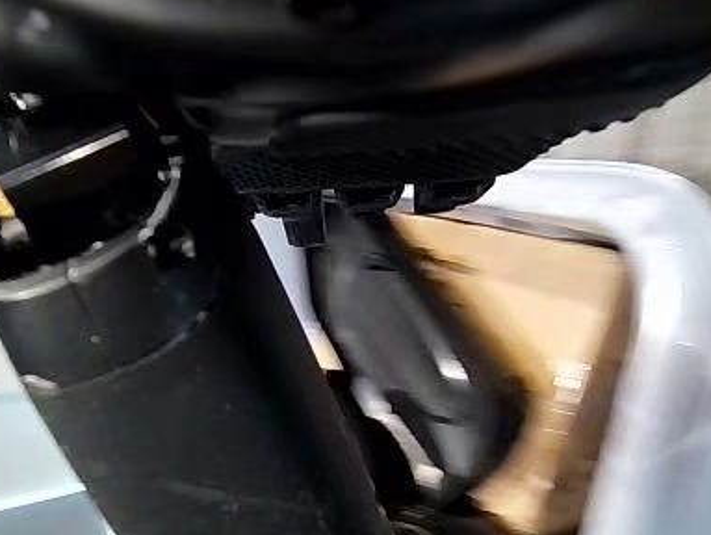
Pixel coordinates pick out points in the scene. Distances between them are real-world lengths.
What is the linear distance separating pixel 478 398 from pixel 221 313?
1.154 ft

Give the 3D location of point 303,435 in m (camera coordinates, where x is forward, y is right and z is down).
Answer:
(0.068, -0.007, 0.021)

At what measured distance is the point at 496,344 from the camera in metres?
0.406

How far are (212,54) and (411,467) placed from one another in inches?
16.83

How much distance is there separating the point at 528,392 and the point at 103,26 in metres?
0.379

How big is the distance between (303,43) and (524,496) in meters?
0.402

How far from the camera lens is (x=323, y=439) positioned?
7.1cm

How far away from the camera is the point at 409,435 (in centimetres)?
43.7

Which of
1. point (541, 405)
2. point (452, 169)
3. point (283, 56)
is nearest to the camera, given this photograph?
point (283, 56)

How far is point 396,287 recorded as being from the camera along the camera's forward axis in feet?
1.485

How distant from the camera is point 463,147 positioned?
0.070 metres

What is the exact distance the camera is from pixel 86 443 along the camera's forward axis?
61 mm

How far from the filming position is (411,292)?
444 millimetres

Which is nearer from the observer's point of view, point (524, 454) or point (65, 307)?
point (65, 307)

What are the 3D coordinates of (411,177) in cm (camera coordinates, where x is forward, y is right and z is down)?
(7.8, 0.7, -1.2)

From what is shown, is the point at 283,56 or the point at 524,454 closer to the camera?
the point at 283,56

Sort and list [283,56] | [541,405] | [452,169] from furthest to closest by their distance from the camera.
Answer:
1. [541,405]
2. [452,169]
3. [283,56]

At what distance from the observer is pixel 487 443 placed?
0.385m

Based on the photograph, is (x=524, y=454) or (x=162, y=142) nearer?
(x=162, y=142)

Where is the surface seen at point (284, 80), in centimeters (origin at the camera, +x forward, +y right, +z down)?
(5.4, -0.7, -1.7)

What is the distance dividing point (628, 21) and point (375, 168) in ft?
0.098

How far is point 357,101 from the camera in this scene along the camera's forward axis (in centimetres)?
5.7

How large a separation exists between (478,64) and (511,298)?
36.2cm
